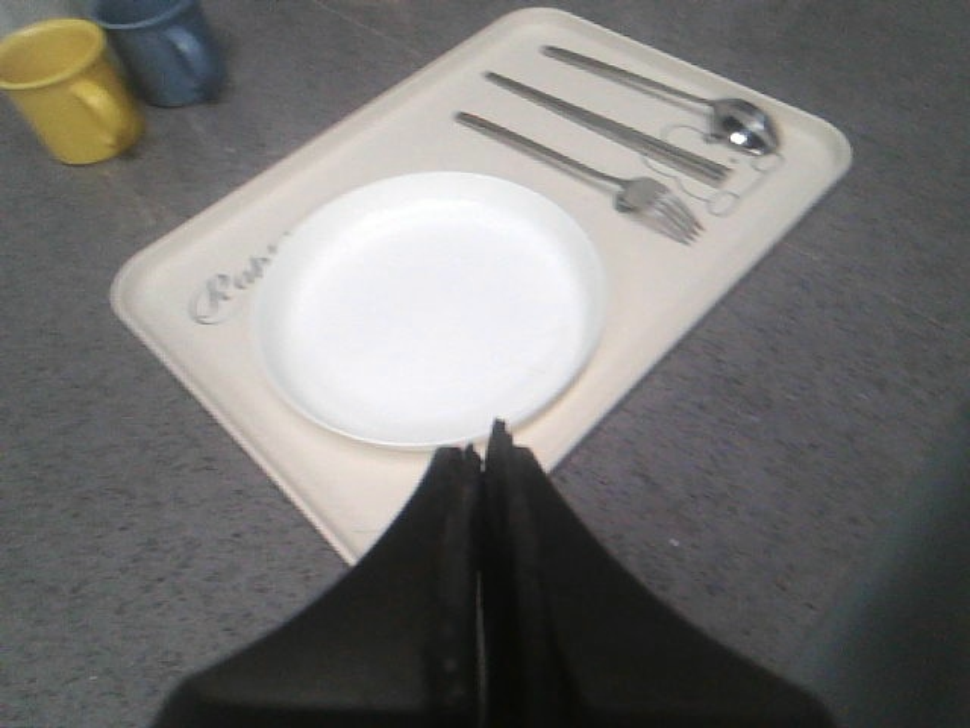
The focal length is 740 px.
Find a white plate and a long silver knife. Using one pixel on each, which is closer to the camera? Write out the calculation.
White plate: at (429, 310), depth ~ 40.2 cm
Long silver knife: at (705, 170), depth ~ 45.1 cm
Comparison: 40.2 < 45.1
Answer: white plate
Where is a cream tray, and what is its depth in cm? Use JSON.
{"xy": [184, 291], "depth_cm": 42.7}
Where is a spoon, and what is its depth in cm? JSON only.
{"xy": [738, 125], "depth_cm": 46.4}
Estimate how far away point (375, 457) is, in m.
0.351
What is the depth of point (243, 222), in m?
0.459
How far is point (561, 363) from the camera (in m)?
0.370
